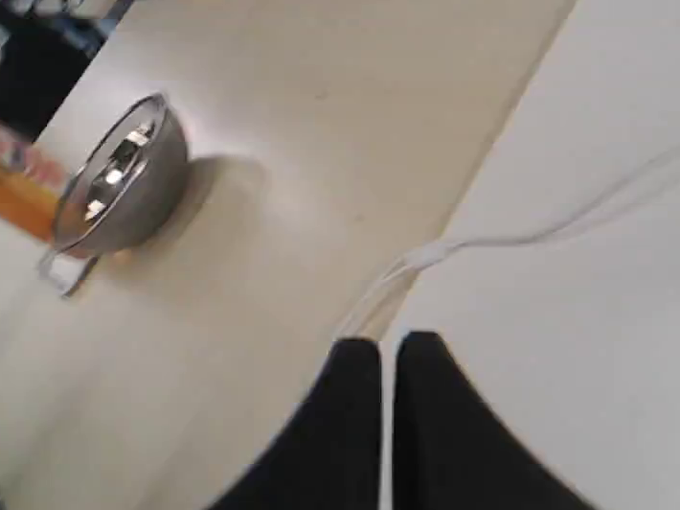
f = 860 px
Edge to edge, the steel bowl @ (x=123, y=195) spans 20 cm.
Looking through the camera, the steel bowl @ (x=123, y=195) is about 101 cm away.
